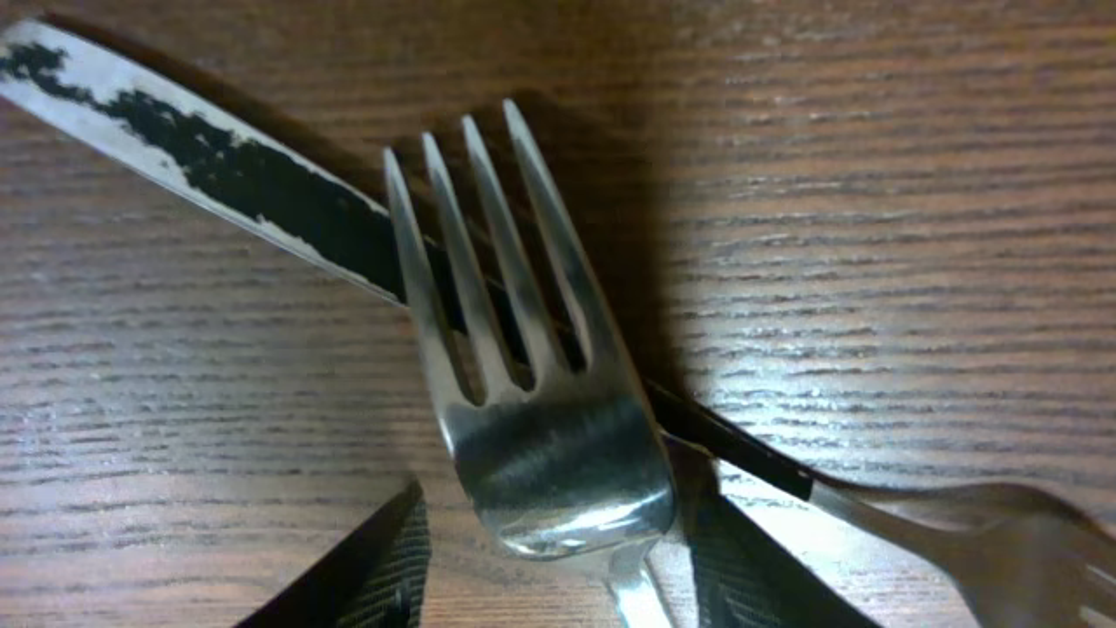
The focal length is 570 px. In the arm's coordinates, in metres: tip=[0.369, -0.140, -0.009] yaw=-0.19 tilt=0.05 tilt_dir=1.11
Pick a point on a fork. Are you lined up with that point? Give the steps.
Fork: at (555, 447)
Going straight down, the gripper lands at: (551, 519)
Offset right in the picture ≈ 0.000 m
Offset up in the picture ≈ 0.022 m
Picture right, in the arm's axes = (cos(yaw), sin(yaw)) = (cos(-0.19), sin(-0.19)) = (0.982, -0.189)
Picture up, in the arm's axes = (-sin(yaw), cos(yaw)) = (0.189, 0.982)
Move = offset right × picture right + offset up × picture up = 0.000 × (0.982, -0.189) + 0.022 × (0.189, 0.982) = (0.004, 0.022) m
Target = tip + move = (0.369, -0.140) + (0.004, 0.022) = (0.373, -0.118) m
Length of the move = √(0.004² + 0.022²) = 0.022 m
Lined up (within 0.02 m)? 0.022 ≥ 0.02, so no
